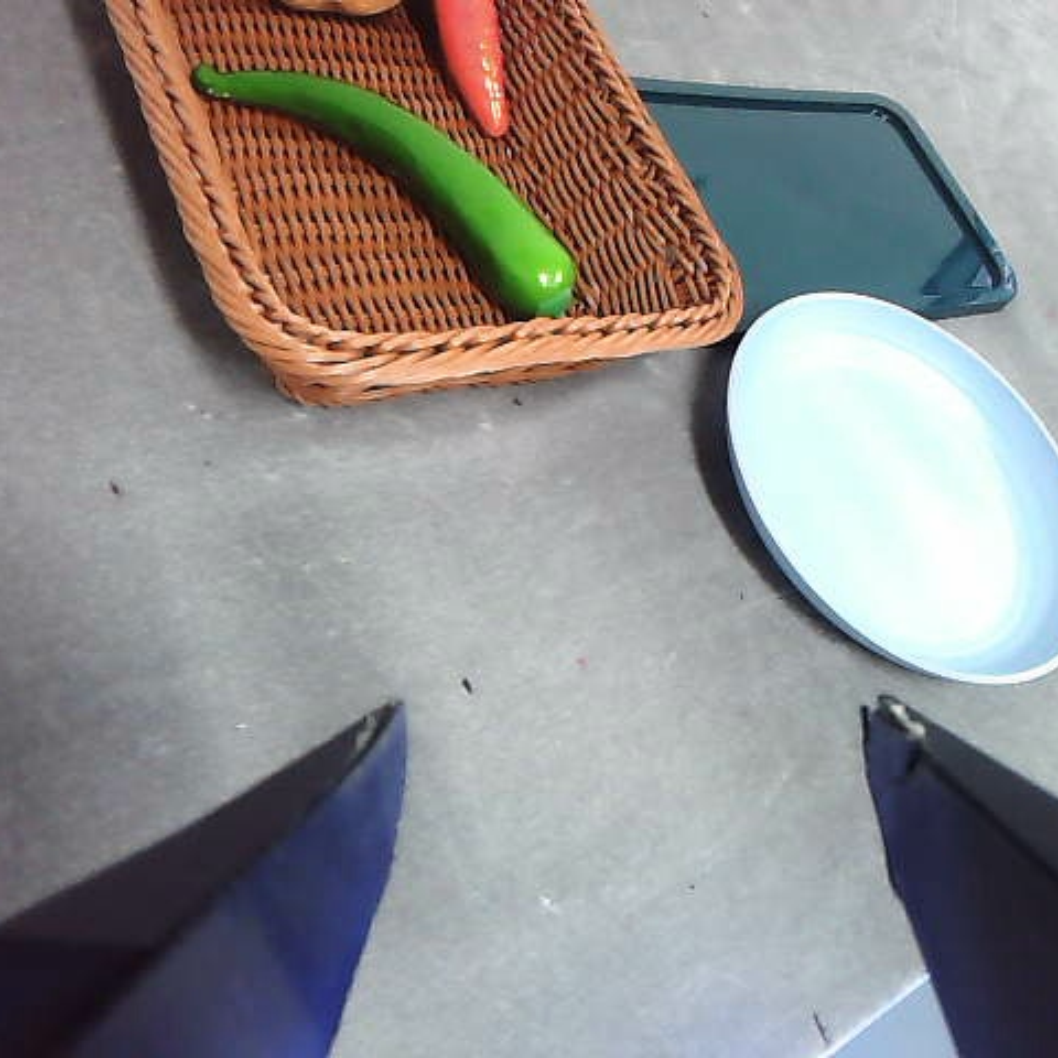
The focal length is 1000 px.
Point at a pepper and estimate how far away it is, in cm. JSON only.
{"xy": [408, 159], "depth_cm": 37.8}
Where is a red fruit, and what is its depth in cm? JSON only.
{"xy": [474, 56], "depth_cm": 42.7}
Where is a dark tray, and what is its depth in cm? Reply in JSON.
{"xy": [823, 188], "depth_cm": 55.2}
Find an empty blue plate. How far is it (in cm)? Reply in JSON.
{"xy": [911, 490], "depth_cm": 46.7}
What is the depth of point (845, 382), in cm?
48.2
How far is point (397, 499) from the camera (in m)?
0.35
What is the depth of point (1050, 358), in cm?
57.9
